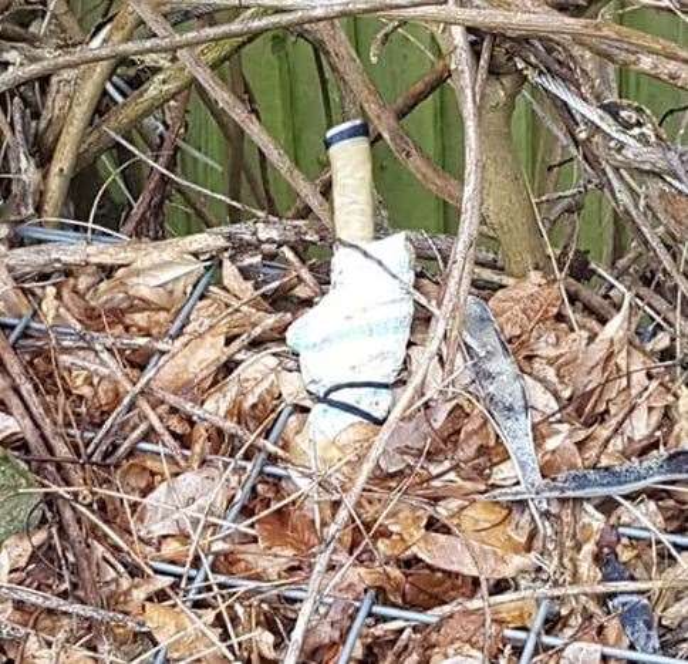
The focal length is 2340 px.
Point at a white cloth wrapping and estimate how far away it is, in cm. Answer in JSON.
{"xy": [357, 333], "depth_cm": 158.8}
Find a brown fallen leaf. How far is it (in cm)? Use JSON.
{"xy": [469, 556], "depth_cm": 149.2}
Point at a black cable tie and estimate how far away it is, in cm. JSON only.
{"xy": [351, 407], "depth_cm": 155.8}
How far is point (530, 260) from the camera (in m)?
1.764
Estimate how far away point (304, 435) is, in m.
1.562
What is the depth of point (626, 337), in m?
1.610
